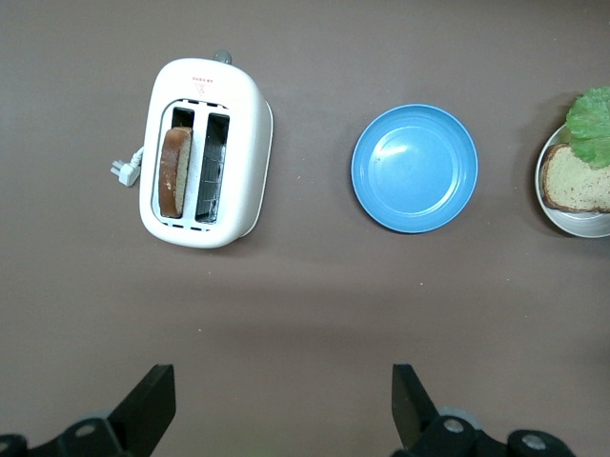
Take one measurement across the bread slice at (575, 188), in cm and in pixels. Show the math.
Physical span ≈ 8.9 cm
Edges: (575, 155), (575, 211)
Apparent span = 211 − 155 = 56 px
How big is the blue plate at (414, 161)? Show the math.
Physical span ≈ 19.9 cm
Edges: (414, 105), (414, 232)
Apparent span = 232 − 105 = 127 px
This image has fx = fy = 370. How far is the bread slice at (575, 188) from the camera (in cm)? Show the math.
Depth = focal length × physical span ÷ apparent span = 370 × 8.9 ÷ 56 = 58.8 cm
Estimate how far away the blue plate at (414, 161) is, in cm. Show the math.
Depth = focal length × physical span ÷ apparent span = 370 × 19.9 ÷ 127 = 58.0 cm
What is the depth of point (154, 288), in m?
0.617
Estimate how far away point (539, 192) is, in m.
0.583
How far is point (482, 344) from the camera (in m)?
0.635
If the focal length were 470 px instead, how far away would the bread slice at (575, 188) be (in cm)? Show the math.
Depth = focal length × physical span ÷ apparent span = 470 × 8.9 ÷ 56 = 74.7 cm
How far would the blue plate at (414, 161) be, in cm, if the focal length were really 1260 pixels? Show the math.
Depth = focal length × physical span ÷ apparent span = 1260 × 19.9 ÷ 127 = 197.4 cm
